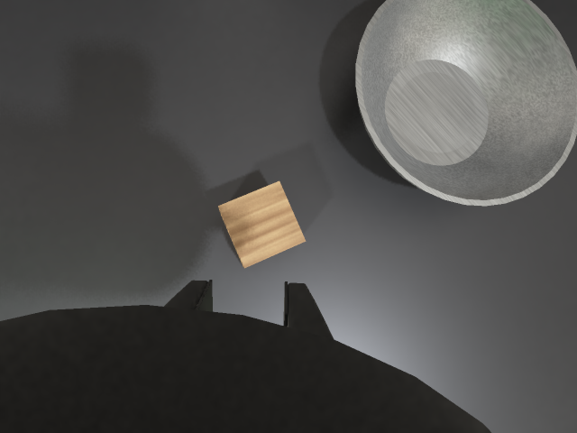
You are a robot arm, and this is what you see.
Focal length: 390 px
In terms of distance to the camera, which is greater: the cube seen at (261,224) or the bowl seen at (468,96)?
The bowl lies farther out.

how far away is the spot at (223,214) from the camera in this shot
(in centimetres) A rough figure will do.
It's roughly 19 cm from the lens.

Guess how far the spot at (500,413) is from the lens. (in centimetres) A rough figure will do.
Looks like 23 cm.

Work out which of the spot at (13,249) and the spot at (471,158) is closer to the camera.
Going with the spot at (13,249).

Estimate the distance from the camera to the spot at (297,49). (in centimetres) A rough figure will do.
Roughly 24 cm from the viewpoint.

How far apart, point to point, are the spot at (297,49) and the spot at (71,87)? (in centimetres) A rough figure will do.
I get 13 cm.

